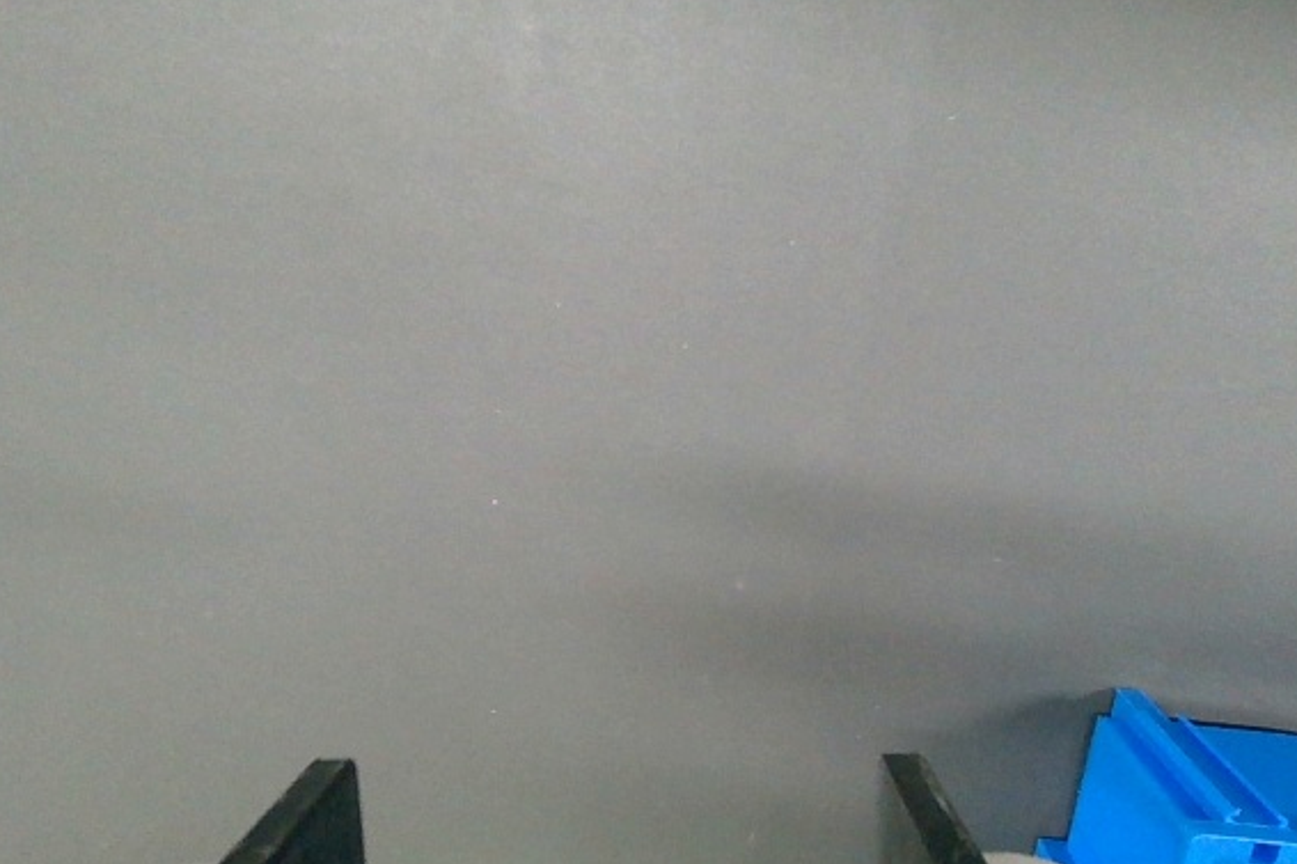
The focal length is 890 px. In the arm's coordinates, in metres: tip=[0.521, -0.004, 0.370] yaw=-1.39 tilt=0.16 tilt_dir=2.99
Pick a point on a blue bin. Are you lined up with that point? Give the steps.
Blue bin: at (1275, 823)
Where the gripper would land: (693, 434)
Gap right in the picture: about 0.287 m
Gap up in the picture: about -0.172 m
Picture right, in the arm's axes = (cos(yaw), sin(yaw)) = (cos(-1.39), sin(-1.39)) = (0.180, -0.984)
Picture up, in the arm's axes = (-sin(yaw), cos(yaw)) = (0.984, 0.180)
Move = gap right * picture right + gap up * picture up = 0.287 * (0.180, -0.984) + (-0.172) * (0.984, 0.180) = (-0.118, -0.313) m
Goal = tip + move = (0.521, -0.004) + (-0.118, -0.313) = (0.403, -0.317) m
Distance to move = sqrt((-0.118)^2 + (-0.313)^2) = 0.335 m
Lined up (within 0.02 m)? 0.335 >= 0.02, so no
